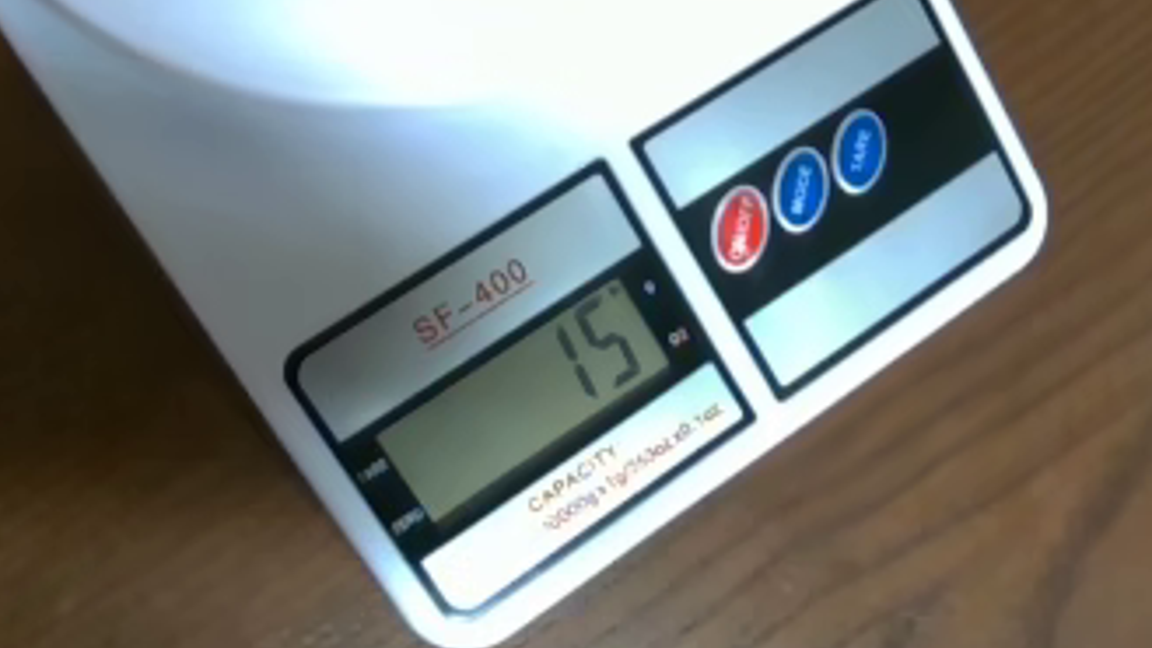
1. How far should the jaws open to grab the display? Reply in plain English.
The physical width of the display comes out to 18mm.
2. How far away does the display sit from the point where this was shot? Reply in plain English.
The distance between the lens and the display is 203mm.
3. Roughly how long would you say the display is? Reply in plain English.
Physically, the display is about 51mm in length.
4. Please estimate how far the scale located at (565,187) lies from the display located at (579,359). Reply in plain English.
Straight-line distance, the scale located at (565,187) to the display located at (579,359): 30mm.
